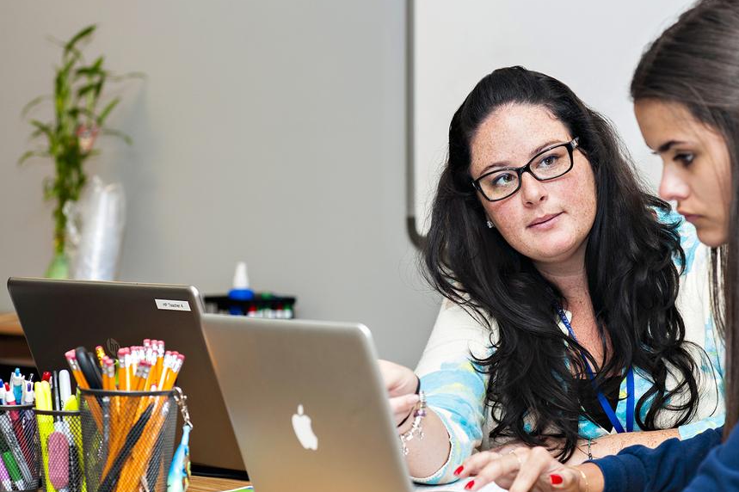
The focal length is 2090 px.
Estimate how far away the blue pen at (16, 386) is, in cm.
189.1
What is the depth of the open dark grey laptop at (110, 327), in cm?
196.1
